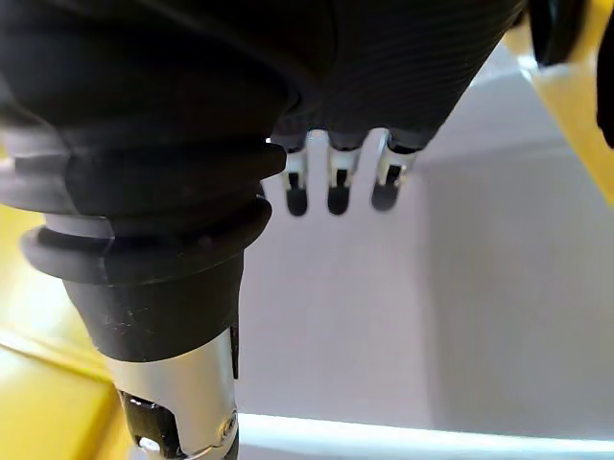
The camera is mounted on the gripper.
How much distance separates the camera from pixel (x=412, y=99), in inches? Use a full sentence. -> From the look of it, pixel (x=412, y=99) is 2.9 in from the camera.
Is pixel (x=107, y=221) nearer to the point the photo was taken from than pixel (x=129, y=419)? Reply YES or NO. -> YES.
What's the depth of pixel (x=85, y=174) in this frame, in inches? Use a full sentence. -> Pixel (x=85, y=174) sits 1.7 in from the camera.
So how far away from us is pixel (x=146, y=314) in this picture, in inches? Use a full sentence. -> The z-distance from the camera to pixel (x=146, y=314) is 2.5 in.
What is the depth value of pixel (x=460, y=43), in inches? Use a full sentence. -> From the look of it, pixel (x=460, y=43) is 2.4 in from the camera.
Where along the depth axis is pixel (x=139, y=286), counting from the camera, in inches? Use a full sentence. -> The camera is separated from pixel (x=139, y=286) by 2.4 in.
